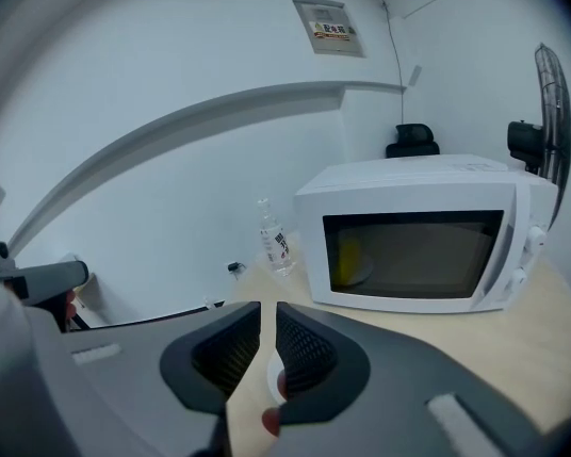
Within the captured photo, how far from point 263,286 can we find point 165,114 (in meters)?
0.974

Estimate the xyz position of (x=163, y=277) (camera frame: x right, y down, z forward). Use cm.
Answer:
(-96.4, 40.0, 104.6)

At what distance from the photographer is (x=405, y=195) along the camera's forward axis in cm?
17.4

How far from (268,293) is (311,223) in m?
0.258

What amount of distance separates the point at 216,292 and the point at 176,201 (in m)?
0.797

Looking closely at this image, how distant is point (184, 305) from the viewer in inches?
46.55

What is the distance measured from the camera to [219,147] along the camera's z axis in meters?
0.887

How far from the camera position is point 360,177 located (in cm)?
24.6

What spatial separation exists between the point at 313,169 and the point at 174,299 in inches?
61.48

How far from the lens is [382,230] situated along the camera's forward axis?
0.212 meters

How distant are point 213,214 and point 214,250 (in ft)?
0.906

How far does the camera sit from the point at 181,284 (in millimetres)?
1112

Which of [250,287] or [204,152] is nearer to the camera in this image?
[250,287]

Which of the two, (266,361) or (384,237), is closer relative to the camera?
(384,237)

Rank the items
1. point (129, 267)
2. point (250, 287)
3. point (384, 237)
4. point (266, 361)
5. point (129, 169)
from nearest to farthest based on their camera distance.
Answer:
point (384, 237), point (266, 361), point (250, 287), point (129, 169), point (129, 267)

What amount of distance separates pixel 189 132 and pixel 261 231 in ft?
2.918

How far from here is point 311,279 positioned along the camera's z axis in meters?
0.315

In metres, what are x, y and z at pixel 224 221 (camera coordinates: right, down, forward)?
(-0.420, -0.051, 1.049)

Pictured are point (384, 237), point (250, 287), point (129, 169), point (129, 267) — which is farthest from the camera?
point (129, 267)

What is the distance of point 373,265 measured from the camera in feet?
0.812

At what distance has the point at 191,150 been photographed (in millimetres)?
839

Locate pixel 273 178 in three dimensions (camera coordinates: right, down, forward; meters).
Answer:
(-0.080, -0.338, 1.048)

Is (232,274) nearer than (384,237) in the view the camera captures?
No
